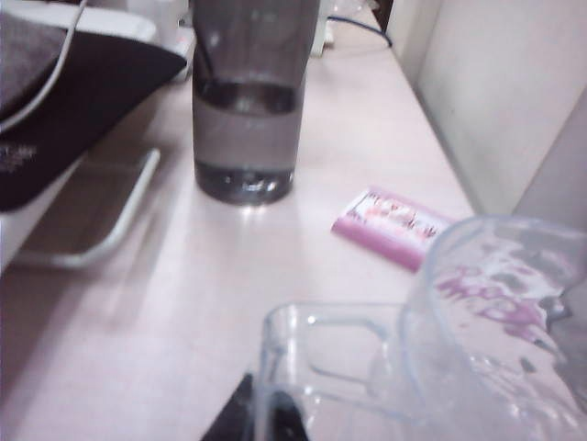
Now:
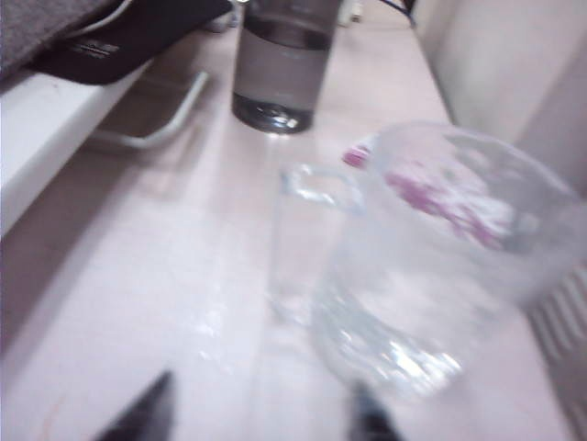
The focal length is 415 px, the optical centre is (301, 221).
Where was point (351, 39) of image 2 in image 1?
[325, 70]
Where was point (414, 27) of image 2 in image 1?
[391, 46]
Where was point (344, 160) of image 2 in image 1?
[335, 233]
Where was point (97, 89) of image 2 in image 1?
[3, 219]
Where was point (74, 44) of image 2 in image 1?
out of view
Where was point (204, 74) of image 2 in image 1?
[156, 154]
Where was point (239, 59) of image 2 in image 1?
[198, 129]
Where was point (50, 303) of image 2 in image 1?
out of view
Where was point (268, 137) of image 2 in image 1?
[241, 213]
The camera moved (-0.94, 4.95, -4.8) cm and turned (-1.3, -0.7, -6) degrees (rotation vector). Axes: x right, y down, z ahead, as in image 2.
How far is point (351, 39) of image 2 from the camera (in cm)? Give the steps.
In image 1: (325, 70)
Lens distortion: small
Corrected for the turn = (325, 70) rotated by (1.3, 0.7, 6) degrees = (347, 63)
Shift in y = 63 - 39 = 24 px
Pixels from centre = 63 - 221 = -158 px
Depth = (focal length * move down - pixels from centre * move ahead) / shift = (415 * 4.95 - (-158) * (-4.8)) / 24 = (2054.25 - 758.4) / 24 = 1295.85 / 24 = 54.0 cm
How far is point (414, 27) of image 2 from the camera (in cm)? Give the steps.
In image 1: (391, 46)
Lens distortion: small
Corrected for the turn = (391, 46) rotated by (1.3, 0.7, 6) degrees = (416, 45)
Shift in y = 45 - 27 = 18 px
Pixels from centre = 45 - 221 = -176 px
Depth = (focal length * move down - pixels from centre * move ahead) / shift = (415 * 4.95 - (-176) * (-4.8)) / 18 = (2054.25 - 844.8) / 18 = 1209.45 / 18 = 67.2 cm
